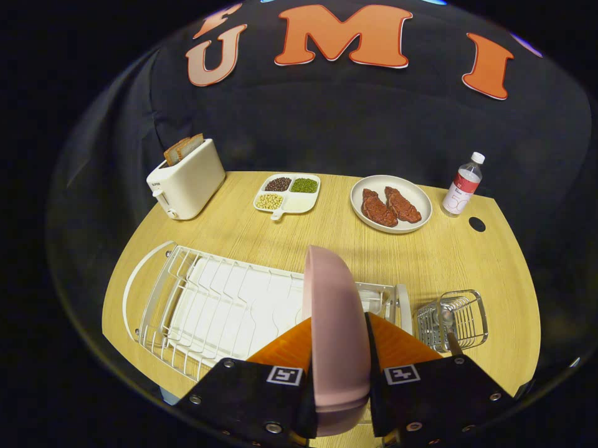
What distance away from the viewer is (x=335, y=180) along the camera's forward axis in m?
0.519

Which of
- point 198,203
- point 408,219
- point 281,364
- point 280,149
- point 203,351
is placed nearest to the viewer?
point 281,364

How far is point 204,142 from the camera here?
45.4 cm

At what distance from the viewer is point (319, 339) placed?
8.3cm

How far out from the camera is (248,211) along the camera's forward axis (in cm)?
46.8

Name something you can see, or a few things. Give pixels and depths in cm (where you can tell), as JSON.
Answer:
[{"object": "pink plate", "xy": [334, 323]}, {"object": "water bottle", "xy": [463, 185]}, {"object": "small wire basket", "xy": [455, 320]}, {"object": "white wire dish rack", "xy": [218, 305]}, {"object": "white toaster", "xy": [187, 180], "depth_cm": 40.6}, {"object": "table", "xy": [324, 236], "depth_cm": 39.0}]

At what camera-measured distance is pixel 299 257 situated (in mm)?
363

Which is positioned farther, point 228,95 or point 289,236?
point 228,95

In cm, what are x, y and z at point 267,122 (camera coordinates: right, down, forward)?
(-10.7, -33.5, 52.4)

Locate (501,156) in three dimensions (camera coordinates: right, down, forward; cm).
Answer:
(56.1, -24.4, 33.3)

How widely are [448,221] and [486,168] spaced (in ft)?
0.915

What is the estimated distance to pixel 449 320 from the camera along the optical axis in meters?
0.210

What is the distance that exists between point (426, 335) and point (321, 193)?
402mm

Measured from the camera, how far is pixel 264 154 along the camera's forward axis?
2.031ft

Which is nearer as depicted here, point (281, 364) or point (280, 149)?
point (281, 364)

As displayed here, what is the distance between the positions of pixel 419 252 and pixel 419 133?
1.162 ft

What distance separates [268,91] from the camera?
442 mm

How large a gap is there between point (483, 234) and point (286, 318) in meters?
0.473
